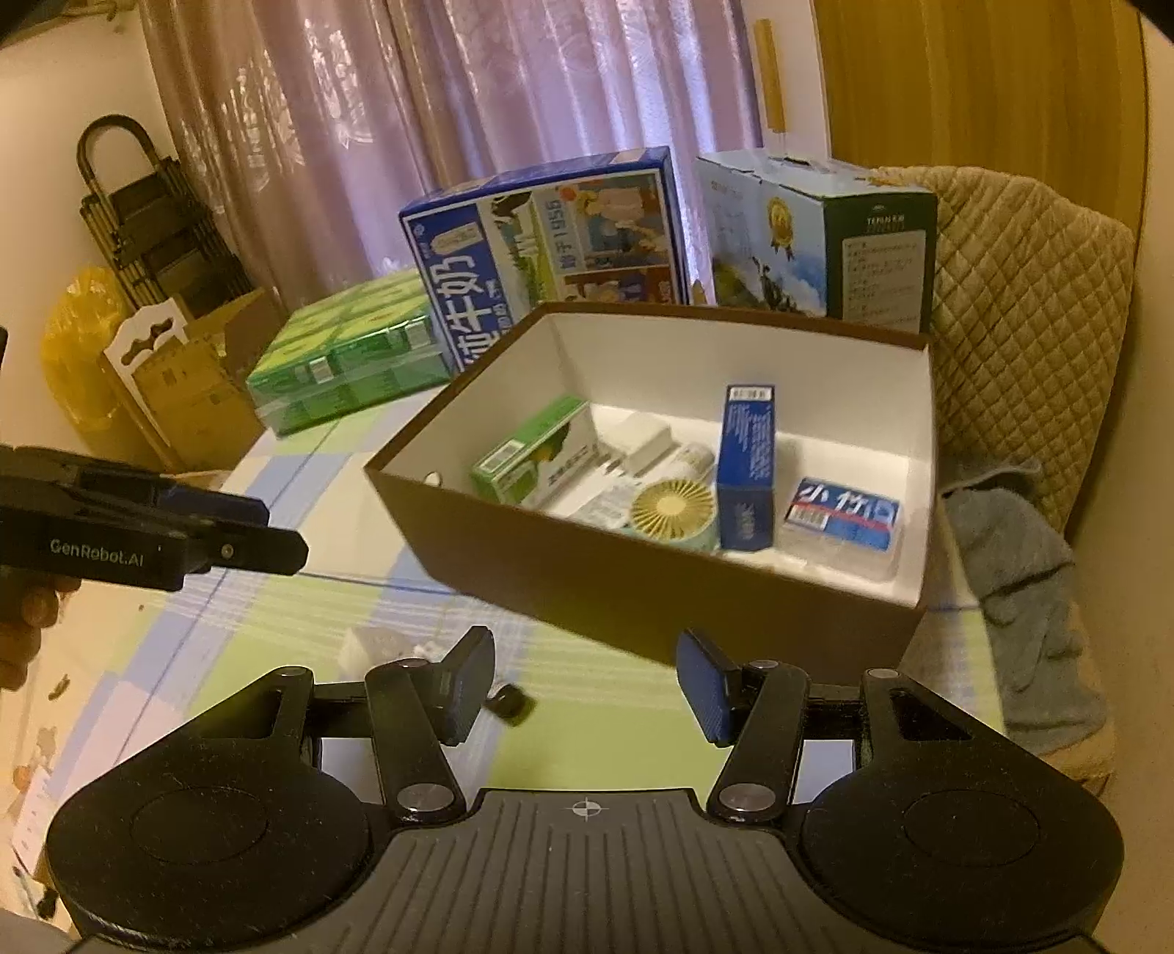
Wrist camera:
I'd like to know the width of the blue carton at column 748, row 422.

0.04 m.

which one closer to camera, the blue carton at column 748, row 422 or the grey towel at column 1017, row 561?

The blue carton.

